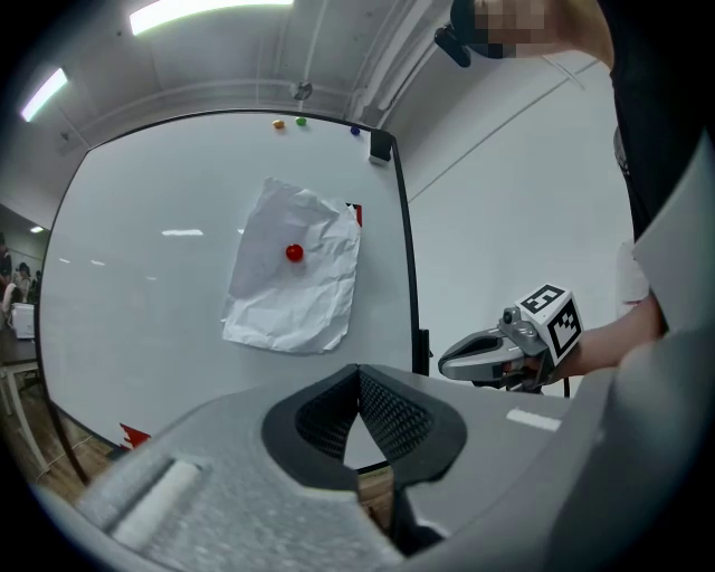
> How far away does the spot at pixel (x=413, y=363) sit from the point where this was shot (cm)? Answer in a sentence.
The distance from the camera to the spot at pixel (x=413, y=363) is 33.7 cm.
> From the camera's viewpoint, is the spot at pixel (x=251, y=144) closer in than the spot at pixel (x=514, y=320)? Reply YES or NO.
NO
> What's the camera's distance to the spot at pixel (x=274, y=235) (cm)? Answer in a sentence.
The camera is separated from the spot at pixel (x=274, y=235) by 27.6 cm.
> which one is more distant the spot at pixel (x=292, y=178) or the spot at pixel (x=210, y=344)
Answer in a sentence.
Of the spot at pixel (x=292, y=178) and the spot at pixel (x=210, y=344), the one with the larger depth is the spot at pixel (x=292, y=178).
